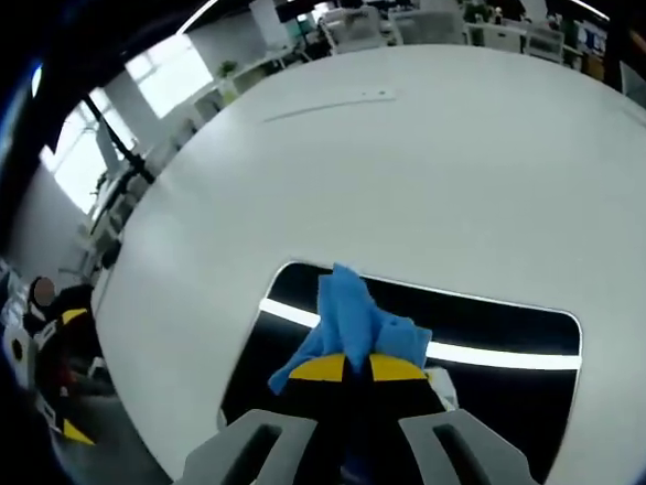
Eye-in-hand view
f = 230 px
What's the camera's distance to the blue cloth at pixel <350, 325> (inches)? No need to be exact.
Approximately 4 inches

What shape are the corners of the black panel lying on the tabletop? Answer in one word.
Rounded

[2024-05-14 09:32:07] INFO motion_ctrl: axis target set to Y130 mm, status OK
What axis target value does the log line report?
The log line reports an axis target of Y130 mm.

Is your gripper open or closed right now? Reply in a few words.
Closed, gripping something.

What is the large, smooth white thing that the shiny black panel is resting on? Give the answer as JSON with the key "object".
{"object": "table"}

